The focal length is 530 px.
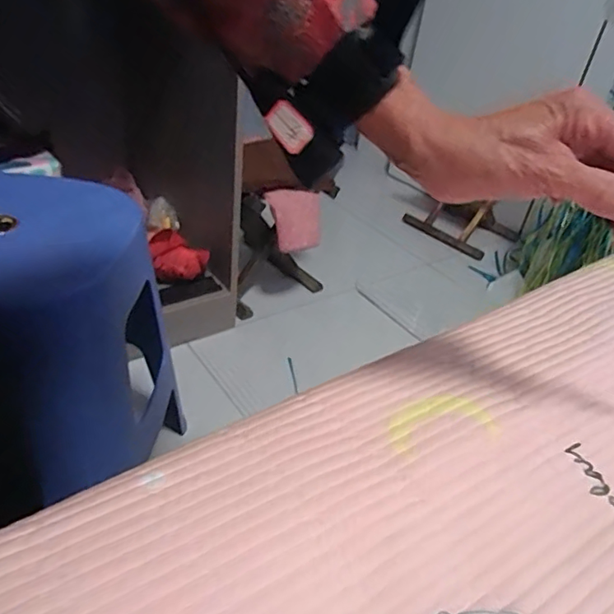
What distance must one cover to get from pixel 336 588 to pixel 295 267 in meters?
1.223

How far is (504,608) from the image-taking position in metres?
0.280

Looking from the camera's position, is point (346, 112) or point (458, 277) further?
point (458, 277)

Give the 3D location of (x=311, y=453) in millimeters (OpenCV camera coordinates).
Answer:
(3, 96, 341)

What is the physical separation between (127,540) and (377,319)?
111.6 centimetres

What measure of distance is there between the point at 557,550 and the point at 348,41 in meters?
0.316

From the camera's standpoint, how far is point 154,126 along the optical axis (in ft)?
4.356

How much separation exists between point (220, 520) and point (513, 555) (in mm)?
173

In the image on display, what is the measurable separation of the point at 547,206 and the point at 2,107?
3.997ft

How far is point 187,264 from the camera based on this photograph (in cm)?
114.4

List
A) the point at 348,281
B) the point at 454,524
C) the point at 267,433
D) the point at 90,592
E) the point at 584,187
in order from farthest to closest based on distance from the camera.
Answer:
the point at 348,281, the point at 267,433, the point at 454,524, the point at 584,187, the point at 90,592

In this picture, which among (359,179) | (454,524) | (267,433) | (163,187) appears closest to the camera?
(454,524)

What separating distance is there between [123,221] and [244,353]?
551 millimetres

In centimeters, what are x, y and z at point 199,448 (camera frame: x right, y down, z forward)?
(-7.1, 9.4, 34.6)

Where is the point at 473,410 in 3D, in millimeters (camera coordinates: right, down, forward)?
(122, 75, 381)

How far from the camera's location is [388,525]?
0.305 m

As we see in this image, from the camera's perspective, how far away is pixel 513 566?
30.0cm

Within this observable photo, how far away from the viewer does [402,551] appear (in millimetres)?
295

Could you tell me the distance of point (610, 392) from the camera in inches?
16.67

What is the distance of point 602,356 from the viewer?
1.493 feet

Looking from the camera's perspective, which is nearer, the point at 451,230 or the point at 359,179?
the point at 451,230

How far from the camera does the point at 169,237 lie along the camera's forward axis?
1.147m
